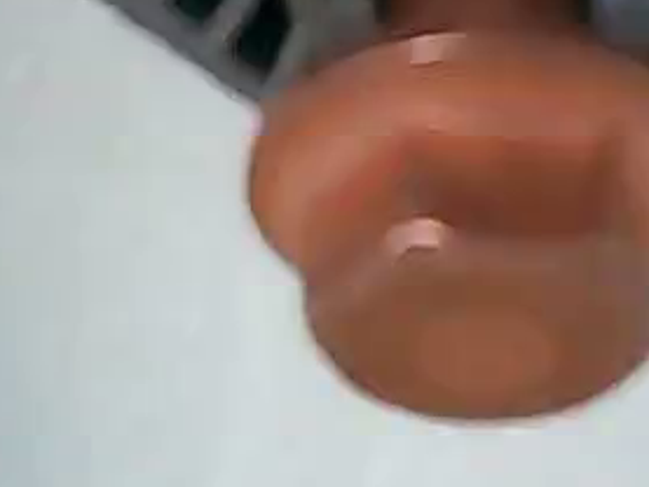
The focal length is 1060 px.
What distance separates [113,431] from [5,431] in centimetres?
2.5

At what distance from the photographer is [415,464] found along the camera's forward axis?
246 mm

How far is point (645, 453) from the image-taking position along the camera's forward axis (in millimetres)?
253

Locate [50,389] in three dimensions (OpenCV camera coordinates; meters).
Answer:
(-0.063, 0.034, 0.240)

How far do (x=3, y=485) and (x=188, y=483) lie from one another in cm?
4.3

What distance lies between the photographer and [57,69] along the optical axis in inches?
10.05

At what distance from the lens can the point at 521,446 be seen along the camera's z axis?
0.250 meters

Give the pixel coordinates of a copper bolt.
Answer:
(486, 232)

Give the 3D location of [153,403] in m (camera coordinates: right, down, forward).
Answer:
(-0.039, 0.037, 0.242)

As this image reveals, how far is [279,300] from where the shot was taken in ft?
0.824

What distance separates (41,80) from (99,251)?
44 mm

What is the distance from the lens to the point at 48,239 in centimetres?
24.7

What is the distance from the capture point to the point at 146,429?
24.1cm

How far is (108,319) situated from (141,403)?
0.070ft

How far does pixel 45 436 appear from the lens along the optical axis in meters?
0.238
